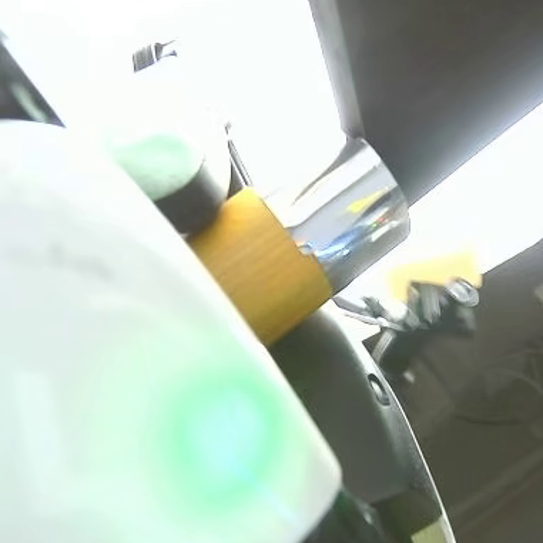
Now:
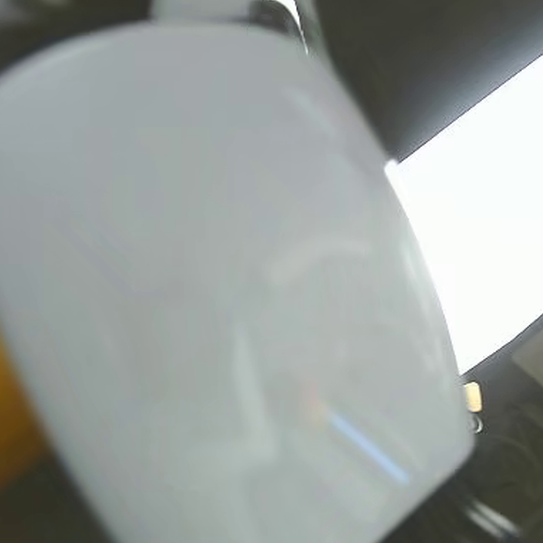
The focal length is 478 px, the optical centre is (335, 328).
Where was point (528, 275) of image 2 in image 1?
out of view
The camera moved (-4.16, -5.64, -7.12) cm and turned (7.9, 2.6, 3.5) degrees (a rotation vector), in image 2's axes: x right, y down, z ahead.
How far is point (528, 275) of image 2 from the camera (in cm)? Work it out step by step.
In image 1: out of view, so can't triangulate
Estimated depth ≈ 67.3 cm
